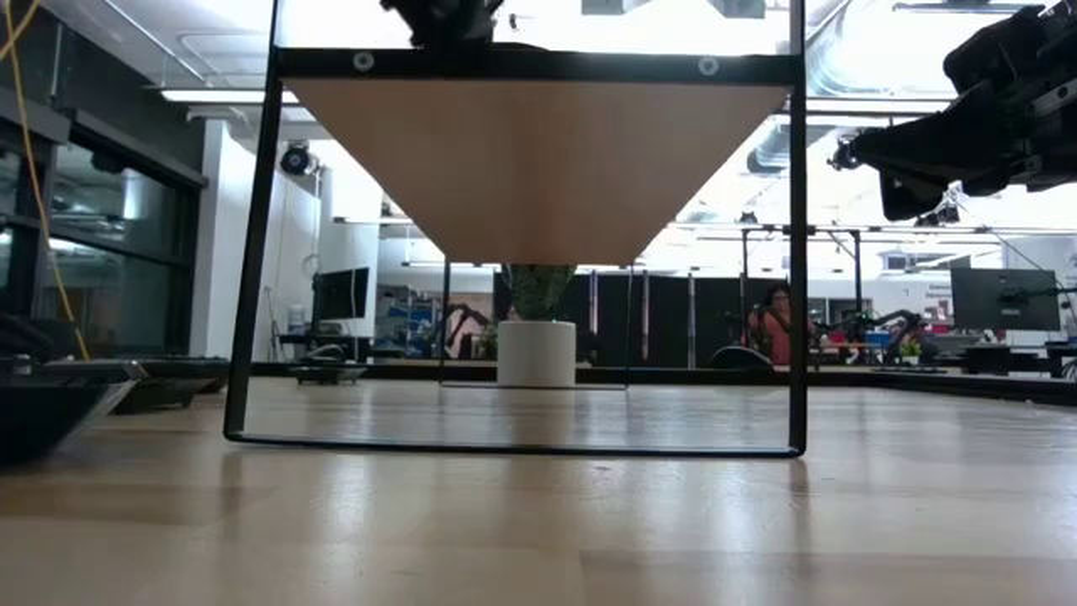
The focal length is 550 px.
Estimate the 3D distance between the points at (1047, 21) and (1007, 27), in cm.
2.2
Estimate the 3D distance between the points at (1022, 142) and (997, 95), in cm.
6.0
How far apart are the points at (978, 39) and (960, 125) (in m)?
0.070
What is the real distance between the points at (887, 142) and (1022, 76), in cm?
9.2
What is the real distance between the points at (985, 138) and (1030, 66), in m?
0.067
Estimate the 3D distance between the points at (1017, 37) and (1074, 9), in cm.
3.0
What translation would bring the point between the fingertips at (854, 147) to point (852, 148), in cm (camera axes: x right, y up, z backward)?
-0.1, -0.1, -0.1
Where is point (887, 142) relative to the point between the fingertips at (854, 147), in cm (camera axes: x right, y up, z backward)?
1.7, 0.0, 1.0
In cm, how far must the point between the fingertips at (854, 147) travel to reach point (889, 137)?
2.1
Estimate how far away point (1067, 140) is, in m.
0.301
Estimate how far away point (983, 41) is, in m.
0.375
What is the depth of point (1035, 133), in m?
0.351
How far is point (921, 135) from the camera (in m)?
0.366
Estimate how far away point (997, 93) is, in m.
0.380
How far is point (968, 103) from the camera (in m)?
0.357
